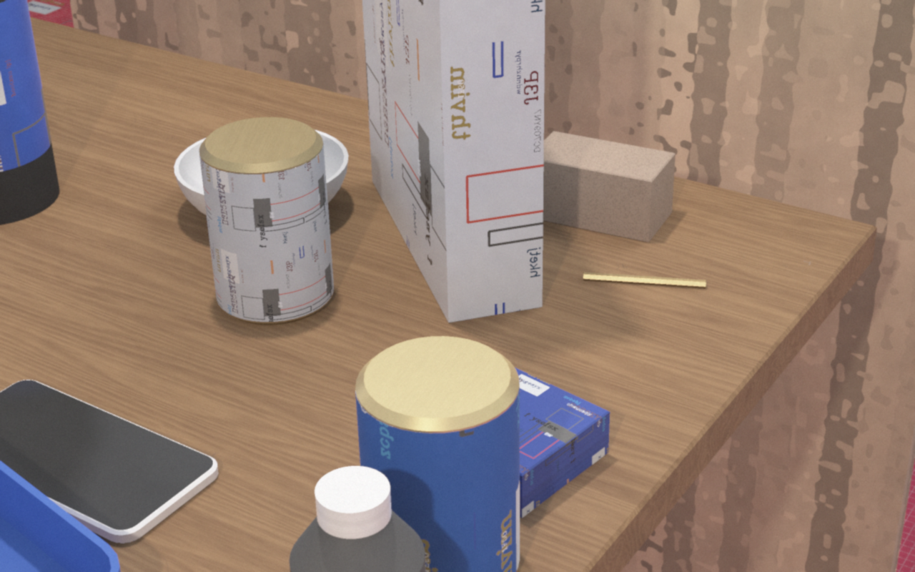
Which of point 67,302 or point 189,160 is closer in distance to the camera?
point 67,302

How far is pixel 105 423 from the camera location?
821 millimetres

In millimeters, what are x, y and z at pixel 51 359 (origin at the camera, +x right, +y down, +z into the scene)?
(-243, 44, 894)

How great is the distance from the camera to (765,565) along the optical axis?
1.412 meters

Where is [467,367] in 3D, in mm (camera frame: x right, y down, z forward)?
(5, 37, 677)

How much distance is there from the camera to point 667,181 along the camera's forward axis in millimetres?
1011

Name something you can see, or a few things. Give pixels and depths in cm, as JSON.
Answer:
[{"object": "phone", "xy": [97, 461], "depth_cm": 79.2}]

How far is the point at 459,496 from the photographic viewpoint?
2.172 feet

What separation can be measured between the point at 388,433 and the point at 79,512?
7.78 inches

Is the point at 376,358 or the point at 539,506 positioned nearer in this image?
the point at 376,358

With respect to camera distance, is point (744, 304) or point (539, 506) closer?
point (539, 506)

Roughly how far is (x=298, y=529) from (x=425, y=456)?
0.132 meters

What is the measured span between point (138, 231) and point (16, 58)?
140mm

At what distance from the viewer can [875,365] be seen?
1.249m

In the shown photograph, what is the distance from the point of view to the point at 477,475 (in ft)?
2.165

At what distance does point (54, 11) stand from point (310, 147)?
2891mm

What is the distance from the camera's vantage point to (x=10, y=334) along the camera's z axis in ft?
3.012

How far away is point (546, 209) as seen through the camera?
40.37 inches
